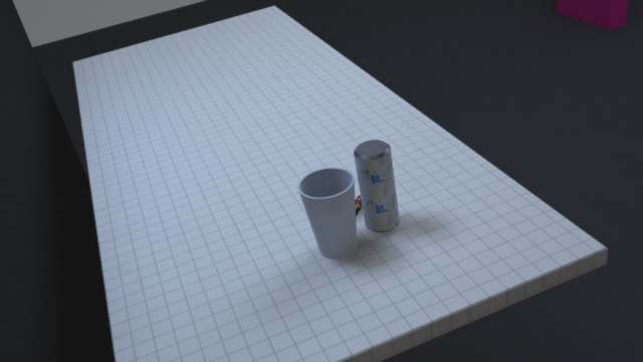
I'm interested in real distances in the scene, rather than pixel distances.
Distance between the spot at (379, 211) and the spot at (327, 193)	8.1 cm
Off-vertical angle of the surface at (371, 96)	90 deg
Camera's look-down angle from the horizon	31 deg
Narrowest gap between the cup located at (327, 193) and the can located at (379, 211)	1.6 cm
